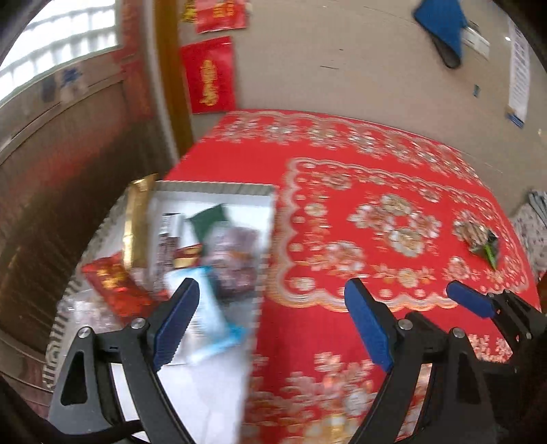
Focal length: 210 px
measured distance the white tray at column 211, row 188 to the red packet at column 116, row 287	17.2 cm
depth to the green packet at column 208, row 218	25.4 cm
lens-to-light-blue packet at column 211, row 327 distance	13.9 cm
